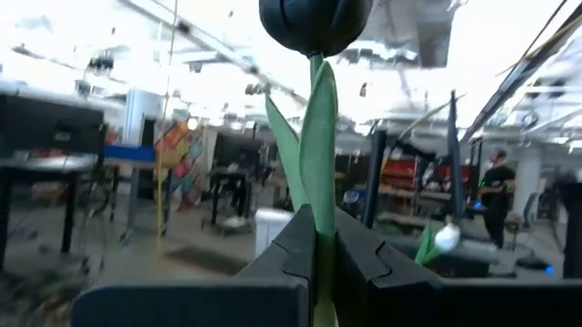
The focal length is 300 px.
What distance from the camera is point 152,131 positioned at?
506.7cm

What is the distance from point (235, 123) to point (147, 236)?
2.488 metres

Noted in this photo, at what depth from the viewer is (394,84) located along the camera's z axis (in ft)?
14.938

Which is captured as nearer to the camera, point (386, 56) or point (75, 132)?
point (75, 132)

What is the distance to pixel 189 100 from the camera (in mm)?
5272

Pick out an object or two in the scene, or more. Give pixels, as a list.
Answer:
- dark tulip (316,22)

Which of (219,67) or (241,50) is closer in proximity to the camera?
(241,50)

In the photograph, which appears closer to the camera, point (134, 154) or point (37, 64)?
point (134, 154)

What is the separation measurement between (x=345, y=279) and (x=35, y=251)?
3.669 metres

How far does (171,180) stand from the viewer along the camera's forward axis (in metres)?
4.156

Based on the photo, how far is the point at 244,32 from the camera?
13.124ft

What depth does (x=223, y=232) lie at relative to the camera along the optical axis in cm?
437.9

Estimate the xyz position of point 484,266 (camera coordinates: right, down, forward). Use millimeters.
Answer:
(590, 312, 903)

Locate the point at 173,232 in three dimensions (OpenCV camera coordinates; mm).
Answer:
(-1672, 928, 4070)

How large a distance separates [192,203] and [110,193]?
1.644m

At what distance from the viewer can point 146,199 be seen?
435.2 cm

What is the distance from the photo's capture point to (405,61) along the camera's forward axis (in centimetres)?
420.4

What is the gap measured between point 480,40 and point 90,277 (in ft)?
15.597
